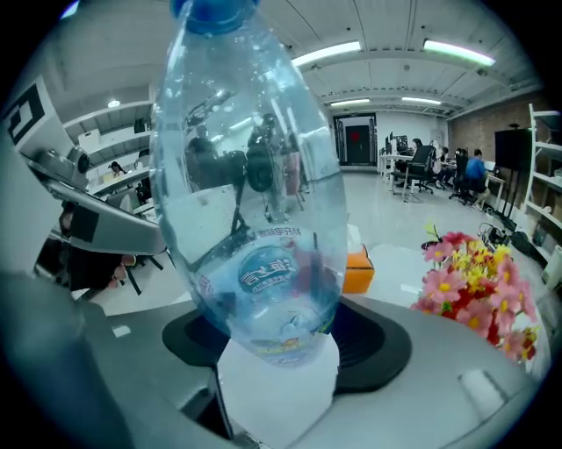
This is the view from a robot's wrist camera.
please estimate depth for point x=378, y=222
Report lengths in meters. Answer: 1.290 meters
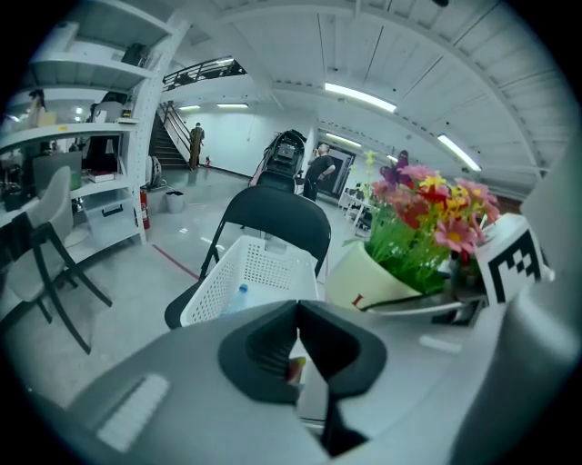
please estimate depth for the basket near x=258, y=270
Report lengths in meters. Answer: 0.511 meters
